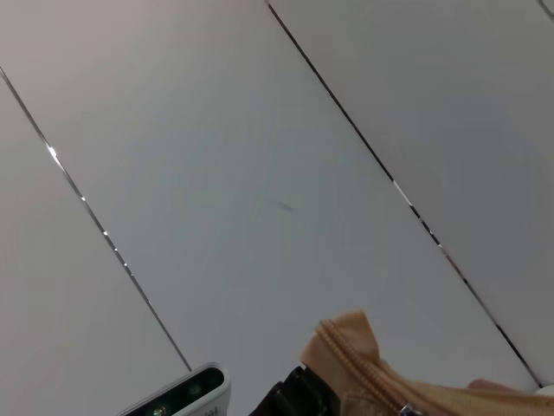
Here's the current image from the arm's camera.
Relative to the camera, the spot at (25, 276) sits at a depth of 71.3 centimeters.
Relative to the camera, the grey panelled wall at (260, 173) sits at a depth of 77.7 centimeters.
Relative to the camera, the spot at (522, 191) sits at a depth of 70.3 centimeters.
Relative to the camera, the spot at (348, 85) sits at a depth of 79.2 centimeters.
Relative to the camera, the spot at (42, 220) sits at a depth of 72.9 centimeters.
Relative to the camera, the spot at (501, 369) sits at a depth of 75.5 centimeters.
